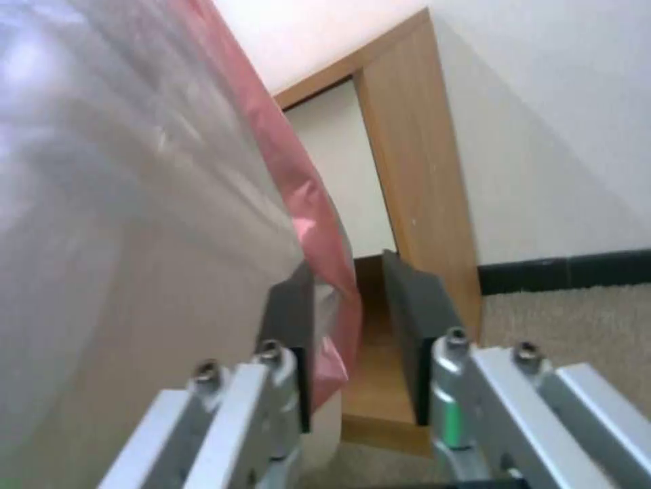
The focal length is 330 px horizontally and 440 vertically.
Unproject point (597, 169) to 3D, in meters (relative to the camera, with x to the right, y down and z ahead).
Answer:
(0.444, -0.095, 0.532)

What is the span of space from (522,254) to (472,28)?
330mm

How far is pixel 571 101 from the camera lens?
1.682 ft

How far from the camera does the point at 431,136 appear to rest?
0.486 meters

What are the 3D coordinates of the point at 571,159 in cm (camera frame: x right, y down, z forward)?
(40.9, -10.8, 54.3)

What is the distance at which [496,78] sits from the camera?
21.52 inches

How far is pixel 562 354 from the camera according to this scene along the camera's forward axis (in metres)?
0.536

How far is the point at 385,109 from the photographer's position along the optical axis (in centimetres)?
34.7

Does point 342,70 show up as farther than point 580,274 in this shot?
No

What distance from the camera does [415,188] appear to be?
40.5cm

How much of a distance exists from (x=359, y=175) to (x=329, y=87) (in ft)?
0.251

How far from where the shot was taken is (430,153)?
46.8cm

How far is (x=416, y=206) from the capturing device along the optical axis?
1.313 ft

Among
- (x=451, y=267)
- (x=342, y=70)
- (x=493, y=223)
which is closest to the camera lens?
(x=342, y=70)

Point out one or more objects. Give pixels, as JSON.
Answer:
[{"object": "red band", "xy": [298, 177]}]

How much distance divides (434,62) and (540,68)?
0.536ft

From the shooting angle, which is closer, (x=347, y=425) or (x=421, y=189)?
(x=421, y=189)

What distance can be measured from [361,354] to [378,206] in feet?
1.014
